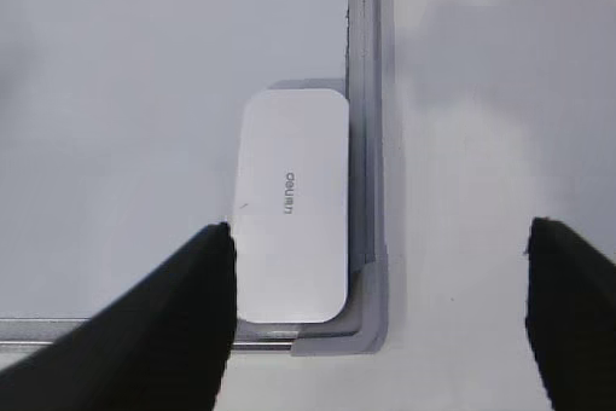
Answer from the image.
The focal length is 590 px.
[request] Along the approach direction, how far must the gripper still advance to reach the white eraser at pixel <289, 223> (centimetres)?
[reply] The white eraser at pixel <289, 223>: 16.5 cm.
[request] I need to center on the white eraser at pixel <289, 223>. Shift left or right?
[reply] The answer is left.
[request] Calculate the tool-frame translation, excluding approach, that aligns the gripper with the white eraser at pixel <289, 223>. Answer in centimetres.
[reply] The gripper should go 4.4 cm to the left and 9.7 cm down.
